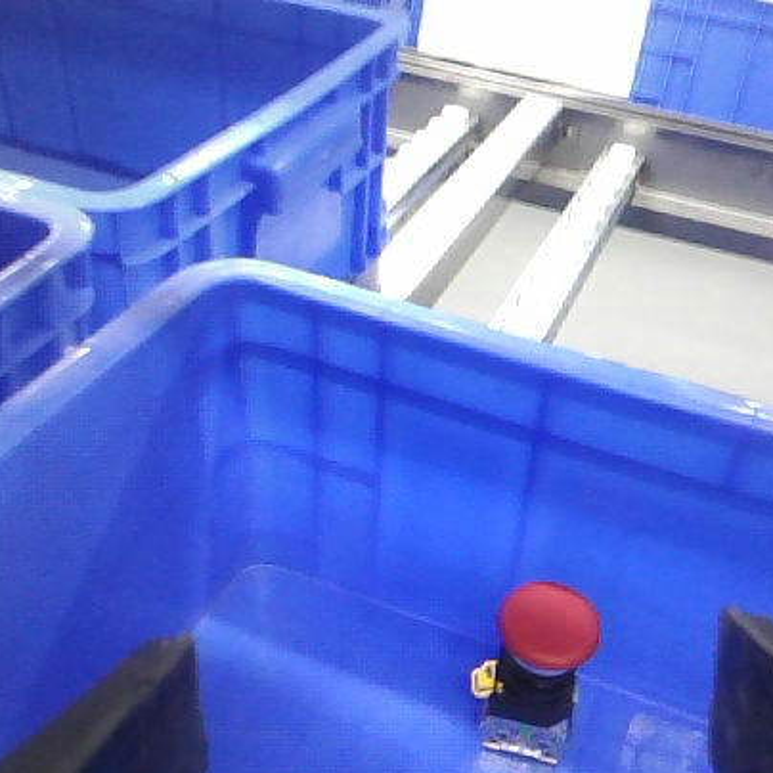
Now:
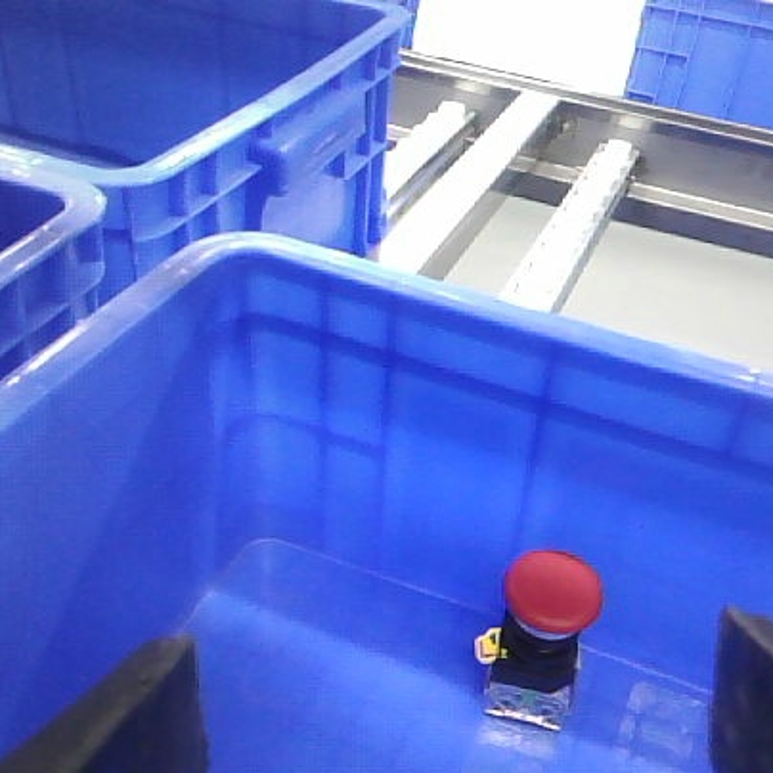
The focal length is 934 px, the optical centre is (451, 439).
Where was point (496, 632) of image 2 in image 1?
[492, 665]
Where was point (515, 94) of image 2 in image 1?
[518, 100]
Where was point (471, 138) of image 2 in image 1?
[474, 144]
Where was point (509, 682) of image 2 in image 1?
[506, 716]
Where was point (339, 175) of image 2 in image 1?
[336, 189]
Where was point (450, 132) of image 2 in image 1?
[453, 138]
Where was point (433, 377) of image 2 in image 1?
[427, 407]
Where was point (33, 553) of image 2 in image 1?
[16, 595]
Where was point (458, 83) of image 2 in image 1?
[460, 88]
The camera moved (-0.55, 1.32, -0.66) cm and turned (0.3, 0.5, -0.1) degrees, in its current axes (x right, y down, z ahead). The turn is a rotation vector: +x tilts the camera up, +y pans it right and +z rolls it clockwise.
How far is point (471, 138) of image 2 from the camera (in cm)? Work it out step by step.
Match in image 1: (474, 144)
Lens distortion: small
With the camera's turn undone = (474, 144) rotated by (-0.3, -0.5, 0.1) degrees = (466, 149)
Shift in y = 149 − 138 = 11 px
Pixels from centre = 149 − 439 = -290 px
Depth = (focal length × move down − pixels from centre × move ahead) ÷ shift = (934 × 1.32 − (-290) × (-0.66)) ÷ 11 = (1232.88 − 191.4) ÷ 11 = 1041.48 ÷ 11 = 94.7 cm
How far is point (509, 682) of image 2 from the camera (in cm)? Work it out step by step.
Match in image 1: (506, 716)
Lens distortion: small
With the camera's turn undone = (506, 716) rotated by (-0.3, -0.5, 0.1) degrees = (497, 721)
Shift in y = 721 − 682 = 39 px
Pixels from centre = 721 − 439 = 282 px
Depth = (focal length × move down − pixels from centre × move ahead) ÷ shift = (934 × 1.32 − 282 × (-0.66)) ÷ 39 = (1232.88 − (-186.12)) ÷ 39 = 1419 ÷ 39 = 36.4 cm
